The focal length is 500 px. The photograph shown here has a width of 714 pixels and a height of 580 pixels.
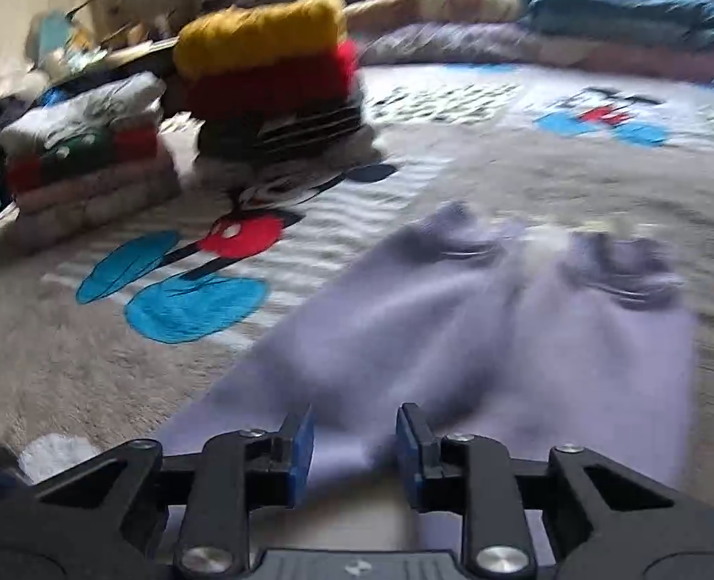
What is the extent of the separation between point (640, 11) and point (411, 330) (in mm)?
1159

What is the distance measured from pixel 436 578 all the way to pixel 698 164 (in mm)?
565

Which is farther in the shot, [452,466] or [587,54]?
[587,54]

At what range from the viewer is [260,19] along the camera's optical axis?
1.547 feet

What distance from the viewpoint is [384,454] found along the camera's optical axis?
196mm

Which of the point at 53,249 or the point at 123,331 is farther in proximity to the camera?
the point at 53,249

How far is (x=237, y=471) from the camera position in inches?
3.14

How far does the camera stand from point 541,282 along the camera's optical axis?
0.894 feet

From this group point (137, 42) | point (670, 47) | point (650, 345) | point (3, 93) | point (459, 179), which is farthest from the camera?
point (137, 42)

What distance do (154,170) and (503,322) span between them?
451 mm

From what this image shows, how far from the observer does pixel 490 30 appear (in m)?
1.129

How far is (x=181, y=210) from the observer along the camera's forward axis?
1.705 ft

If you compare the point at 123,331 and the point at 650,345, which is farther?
the point at 123,331

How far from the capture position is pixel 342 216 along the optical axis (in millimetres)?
429

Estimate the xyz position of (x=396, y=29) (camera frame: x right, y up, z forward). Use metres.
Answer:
(0.113, 0.749, 1.309)

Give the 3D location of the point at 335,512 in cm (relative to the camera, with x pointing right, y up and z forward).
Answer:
(-0.8, -8.7, 18.4)

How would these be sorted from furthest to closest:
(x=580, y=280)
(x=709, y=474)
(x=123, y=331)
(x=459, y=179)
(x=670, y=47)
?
(x=670, y=47) → (x=459, y=179) → (x=123, y=331) → (x=580, y=280) → (x=709, y=474)

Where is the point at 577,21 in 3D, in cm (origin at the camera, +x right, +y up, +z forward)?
(53.0, 64.5, 100.4)

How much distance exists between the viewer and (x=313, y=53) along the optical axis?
19.28 inches

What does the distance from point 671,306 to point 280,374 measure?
0.210 meters

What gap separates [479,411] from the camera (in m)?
0.207

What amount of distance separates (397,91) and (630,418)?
33.76 inches

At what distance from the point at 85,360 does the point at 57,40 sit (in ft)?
5.647
